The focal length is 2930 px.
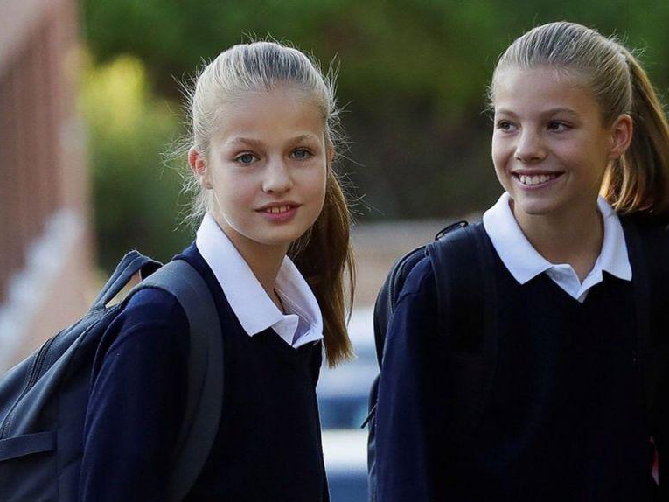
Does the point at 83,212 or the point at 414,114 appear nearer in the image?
the point at 83,212

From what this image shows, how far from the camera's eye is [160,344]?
5263 millimetres

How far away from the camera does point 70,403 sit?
17.7ft

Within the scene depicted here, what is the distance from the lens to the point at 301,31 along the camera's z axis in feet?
183

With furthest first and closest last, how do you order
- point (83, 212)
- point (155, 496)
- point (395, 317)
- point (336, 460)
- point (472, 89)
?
point (472, 89)
point (83, 212)
point (336, 460)
point (395, 317)
point (155, 496)

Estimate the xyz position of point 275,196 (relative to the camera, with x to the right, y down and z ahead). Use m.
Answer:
(-0.12, -0.11, 5.77)

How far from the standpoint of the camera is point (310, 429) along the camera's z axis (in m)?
5.86

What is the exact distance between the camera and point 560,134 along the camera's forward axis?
648 centimetres

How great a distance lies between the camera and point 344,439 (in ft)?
37.7

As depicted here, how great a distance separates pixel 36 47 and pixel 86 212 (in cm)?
493

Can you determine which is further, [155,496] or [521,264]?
[521,264]

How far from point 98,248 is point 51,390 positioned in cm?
3792

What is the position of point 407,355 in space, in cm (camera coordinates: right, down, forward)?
(15, 22, 611)

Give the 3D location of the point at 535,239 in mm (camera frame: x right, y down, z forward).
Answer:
(449, -26, 6541)

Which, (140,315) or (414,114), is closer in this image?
(140,315)

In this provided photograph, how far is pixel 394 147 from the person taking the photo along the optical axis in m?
55.2

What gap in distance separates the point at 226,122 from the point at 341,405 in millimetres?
7693

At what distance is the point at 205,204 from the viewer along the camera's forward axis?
20.7ft

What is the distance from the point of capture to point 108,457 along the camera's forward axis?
5162 mm

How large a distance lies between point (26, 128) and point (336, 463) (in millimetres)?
19136

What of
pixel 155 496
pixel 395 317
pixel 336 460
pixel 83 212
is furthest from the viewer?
pixel 83 212

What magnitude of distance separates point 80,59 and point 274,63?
38.3 meters

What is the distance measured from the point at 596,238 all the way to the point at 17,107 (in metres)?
22.3
